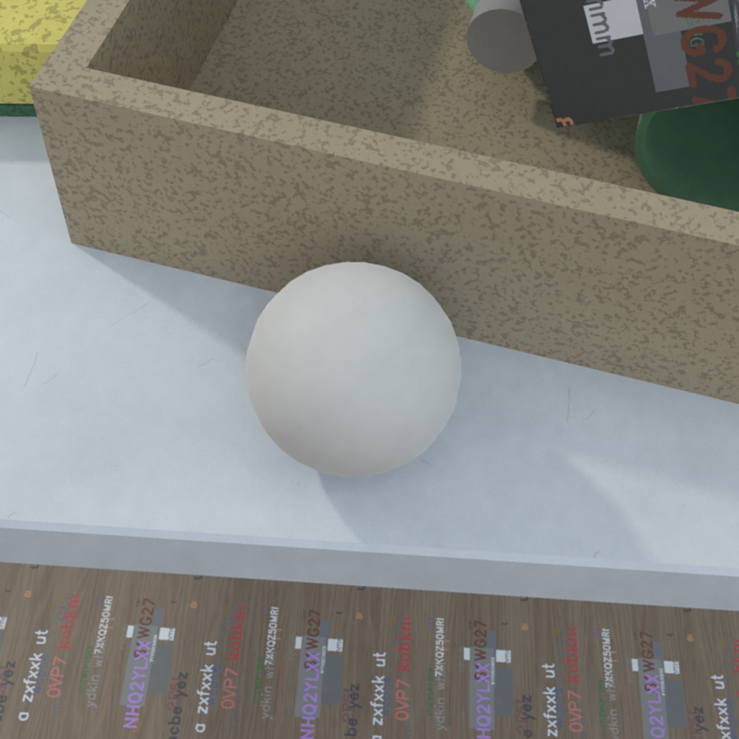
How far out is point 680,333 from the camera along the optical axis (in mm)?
365

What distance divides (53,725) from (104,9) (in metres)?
0.774

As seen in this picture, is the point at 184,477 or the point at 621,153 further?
the point at 621,153

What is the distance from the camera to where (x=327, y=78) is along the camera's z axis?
0.469 meters

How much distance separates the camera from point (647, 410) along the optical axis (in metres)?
0.383

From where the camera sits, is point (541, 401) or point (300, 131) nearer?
point (300, 131)

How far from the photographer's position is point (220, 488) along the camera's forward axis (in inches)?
14.16

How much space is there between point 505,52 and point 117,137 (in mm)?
165

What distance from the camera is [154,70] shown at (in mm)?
418

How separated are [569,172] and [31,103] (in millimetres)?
217

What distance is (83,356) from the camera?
38.7 centimetres

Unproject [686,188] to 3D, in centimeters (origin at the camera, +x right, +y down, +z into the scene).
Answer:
(12.3, -7.0, 43.4)

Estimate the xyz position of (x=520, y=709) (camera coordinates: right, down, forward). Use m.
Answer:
(0.137, 0.308, 1.013)

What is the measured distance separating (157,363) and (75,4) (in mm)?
156

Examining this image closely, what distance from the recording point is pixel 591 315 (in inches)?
14.56

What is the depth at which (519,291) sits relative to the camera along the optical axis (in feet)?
1.214

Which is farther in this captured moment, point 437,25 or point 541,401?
point 437,25
